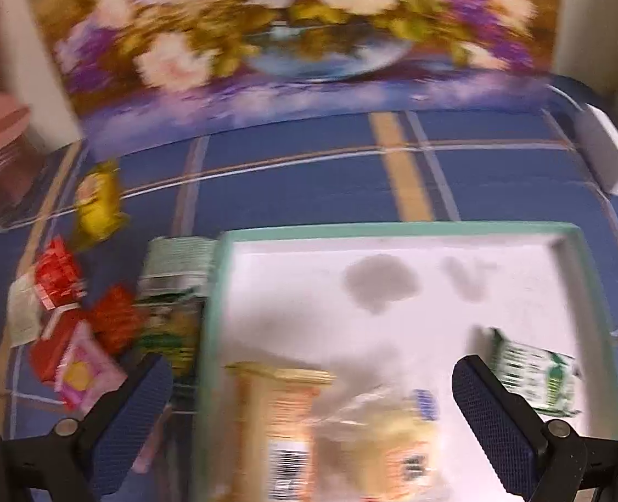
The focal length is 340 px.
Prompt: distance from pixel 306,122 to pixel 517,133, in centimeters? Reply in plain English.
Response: Looks like 25.0 cm.

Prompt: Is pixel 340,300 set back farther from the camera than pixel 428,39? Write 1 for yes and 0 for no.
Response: 0

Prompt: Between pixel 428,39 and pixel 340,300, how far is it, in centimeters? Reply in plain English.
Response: ~28.2 cm

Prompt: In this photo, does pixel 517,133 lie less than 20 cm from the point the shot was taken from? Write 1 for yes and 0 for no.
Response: 0

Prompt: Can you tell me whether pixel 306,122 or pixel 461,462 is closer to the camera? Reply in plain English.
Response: Pixel 461,462.

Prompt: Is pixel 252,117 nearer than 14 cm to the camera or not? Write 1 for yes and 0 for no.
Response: 0

